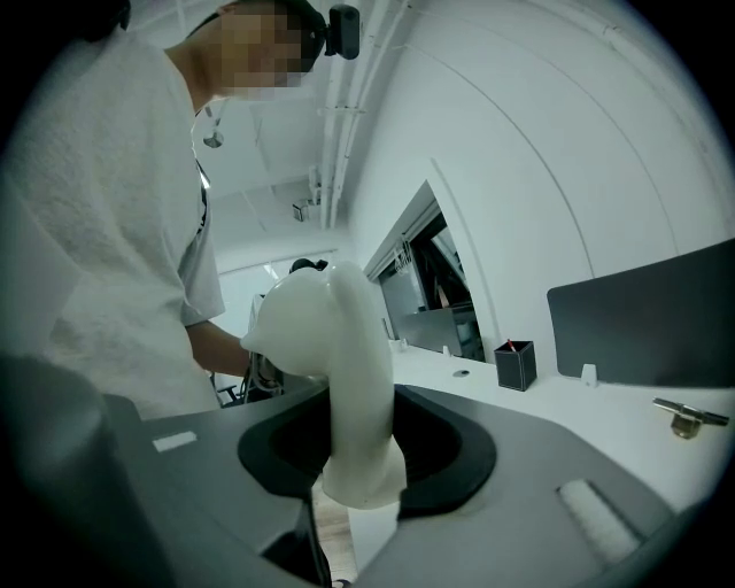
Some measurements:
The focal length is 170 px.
Operator: Distance from pixel (410, 309) to pixel (392, 289)?
[a] 2.15 m [b] 0.53 m [c] 1.06 m [d] 0.26 m
Robot: [b] 0.53 m
Operator: Tell me the distance from the viewpoint to pixel (427, 319).
[a] 0.57 m [b] 0.94 m [c] 0.35 m
Robot: [b] 0.94 m
Operator: Between pixel (392, 289) and pixel (410, 309), which is nearer the lens?
[a] pixel (392, 289) [b] pixel (410, 309)
Robot: [b] pixel (410, 309)
Operator: Which sits closer to the camera, pixel (477, 293) or pixel (218, 224), in this frame?
[a] pixel (218, 224) [b] pixel (477, 293)
Robot: [b] pixel (477, 293)
Operator: i need the depth for pixel (480, 377)
[a] 0.51 m [b] 0.24 m [c] 0.11 m
Robot: [a] 0.51 m
Operator: Tell me the distance from the camera to pixel (225, 221).
[a] 8.10 m [b] 4.39 m [c] 2.38 m
Robot: [c] 2.38 m
Operator: distance between pixel (225, 221) and pixel (218, 224)?
[a] 0.14 m [b] 0.30 m
Robot: [a] 0.14 m
